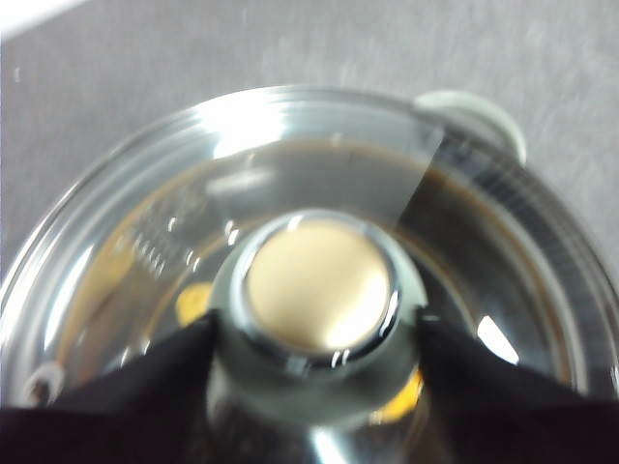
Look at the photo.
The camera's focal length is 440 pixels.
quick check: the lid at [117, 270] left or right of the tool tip left
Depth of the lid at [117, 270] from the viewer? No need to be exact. 19 cm
